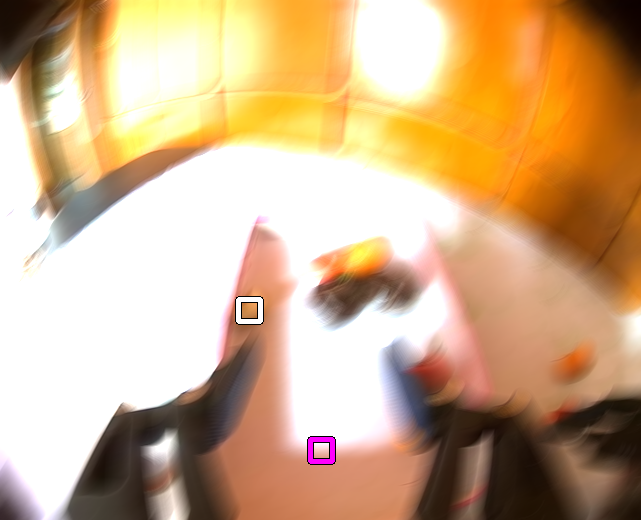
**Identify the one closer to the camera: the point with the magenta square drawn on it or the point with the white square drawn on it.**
point with the magenta square drawn on it

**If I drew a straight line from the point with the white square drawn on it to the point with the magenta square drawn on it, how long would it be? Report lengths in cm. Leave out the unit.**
11.8

